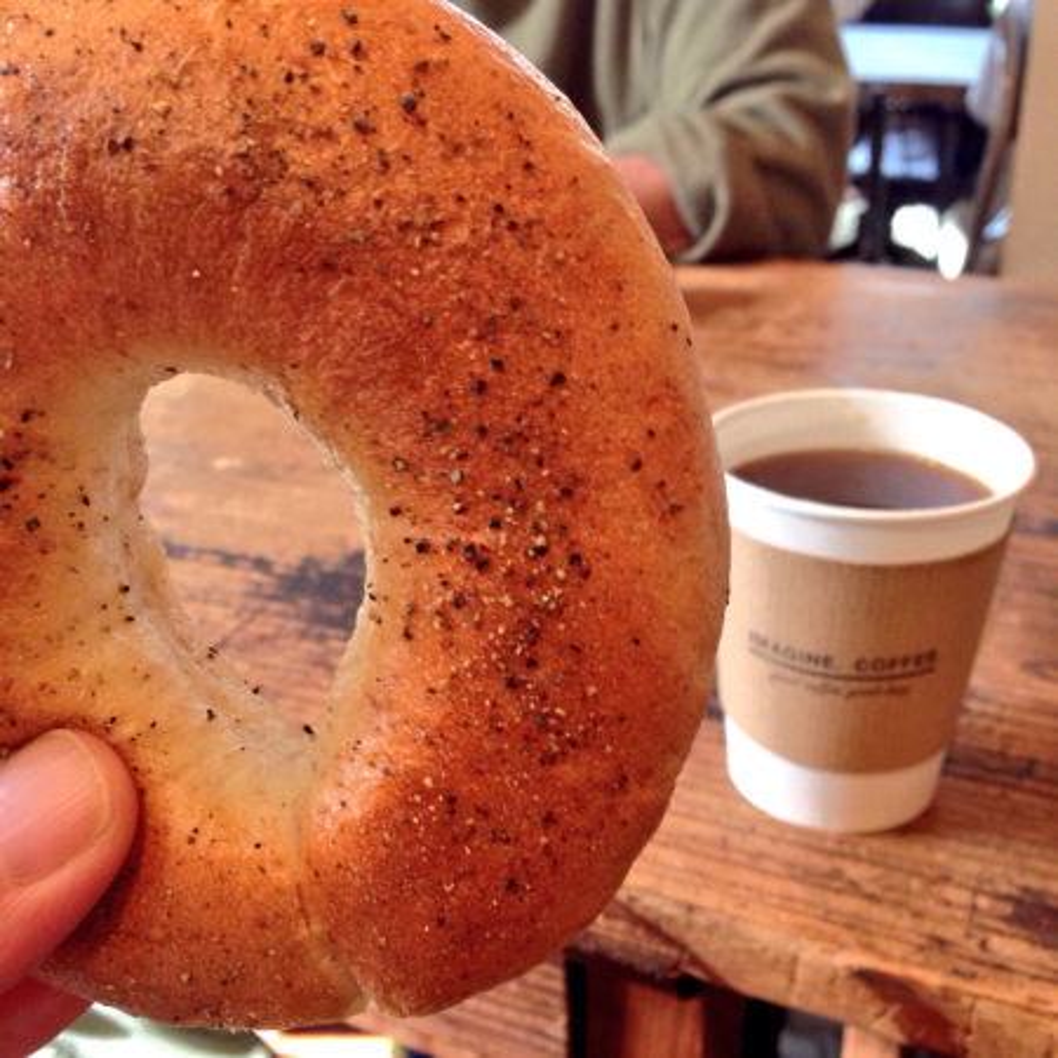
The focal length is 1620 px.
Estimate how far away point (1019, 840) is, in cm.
40.7
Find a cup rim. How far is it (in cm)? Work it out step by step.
Pixel: (868, 511)
Endpoints: (718, 440), (1030, 483)
Size in pixels = √((1030 − 718)² + (483 − 440)²) = 315 px
Real size ≈ 7.4 cm
Depth = focal length × real size ÷ size in pixels = 1620 × 7.4 ÷ 315 = 38.1 cm
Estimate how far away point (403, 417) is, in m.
0.297
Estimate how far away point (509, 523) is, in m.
0.298
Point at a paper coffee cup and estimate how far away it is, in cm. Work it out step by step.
Pixel: (856, 607)
Endpoints: (819, 828), (889, 396)
Size in pixels = √((889 − 819)² + (828 − 396)²) = 438 px
Real size ≈ 10.9 cm
Depth = focal length × real size ÷ size in pixels = 1620 × 10.9 ÷ 438 = 40.3 cm
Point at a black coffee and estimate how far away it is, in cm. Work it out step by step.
Pixel: (864, 478)
Endpoints: (734, 469), (990, 490)
Size in pixels = √((990 − 734)² + (490 − 469)²) = 257 px
Real size ≈ 6.8 cm
Depth = focal length × real size ÷ size in pixels = 1620 × 6.8 ÷ 257 = 42.9 cm
